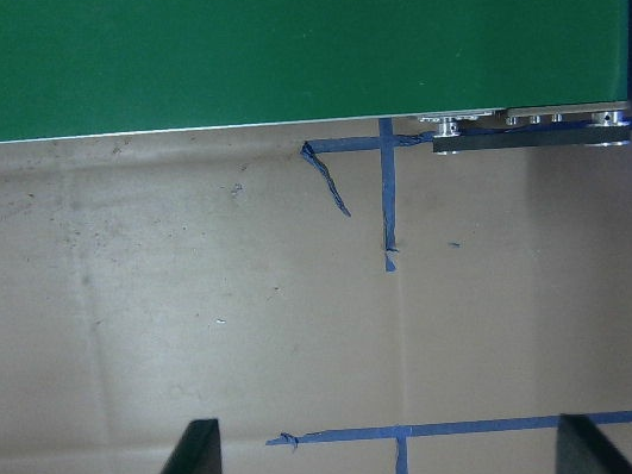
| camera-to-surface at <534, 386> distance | 45 cm |
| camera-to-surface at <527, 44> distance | 34 cm |
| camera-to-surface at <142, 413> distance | 47 cm |
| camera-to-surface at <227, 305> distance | 45 cm |
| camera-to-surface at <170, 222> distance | 44 cm |
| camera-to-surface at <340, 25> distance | 34 cm |
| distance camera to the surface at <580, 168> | 41 cm |
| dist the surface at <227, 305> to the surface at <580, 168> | 30 cm |
